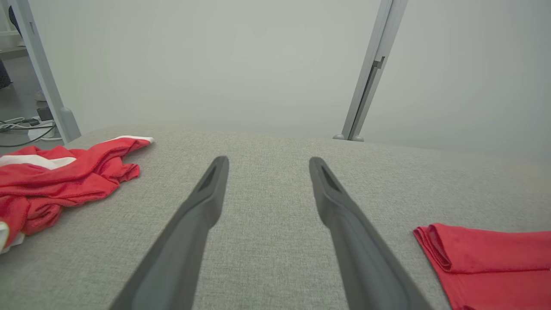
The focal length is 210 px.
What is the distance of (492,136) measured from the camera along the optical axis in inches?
28.33

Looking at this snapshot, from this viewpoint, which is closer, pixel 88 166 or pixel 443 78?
pixel 88 166

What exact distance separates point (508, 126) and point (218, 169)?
41.09 inches

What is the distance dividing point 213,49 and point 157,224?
541mm

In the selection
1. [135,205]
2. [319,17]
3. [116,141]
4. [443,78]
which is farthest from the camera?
[443,78]

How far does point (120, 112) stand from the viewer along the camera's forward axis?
72.1 centimetres

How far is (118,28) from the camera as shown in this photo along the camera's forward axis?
582mm

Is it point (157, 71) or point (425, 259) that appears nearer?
point (425, 259)

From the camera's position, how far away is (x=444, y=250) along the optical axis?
19.3 centimetres

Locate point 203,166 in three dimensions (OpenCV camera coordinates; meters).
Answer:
(-0.101, 0.025, 0.301)

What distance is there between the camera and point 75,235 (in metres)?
0.20

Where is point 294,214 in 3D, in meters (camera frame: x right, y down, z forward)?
(0.023, 0.074, 0.239)

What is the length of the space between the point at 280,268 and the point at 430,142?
0.80 m

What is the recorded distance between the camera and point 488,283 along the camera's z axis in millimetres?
184

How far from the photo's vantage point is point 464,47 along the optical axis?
1.904 feet

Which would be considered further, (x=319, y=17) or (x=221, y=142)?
(x=319, y=17)

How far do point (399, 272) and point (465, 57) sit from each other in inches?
32.03

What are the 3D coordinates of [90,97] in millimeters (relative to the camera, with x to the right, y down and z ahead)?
(-626, -176, 696)

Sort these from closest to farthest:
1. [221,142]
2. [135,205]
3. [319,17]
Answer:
[135,205]
[221,142]
[319,17]

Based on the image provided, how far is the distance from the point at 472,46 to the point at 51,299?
0.95 metres

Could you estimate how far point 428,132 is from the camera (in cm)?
72.5

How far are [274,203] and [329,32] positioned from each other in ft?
1.74

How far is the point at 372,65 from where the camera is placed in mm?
633
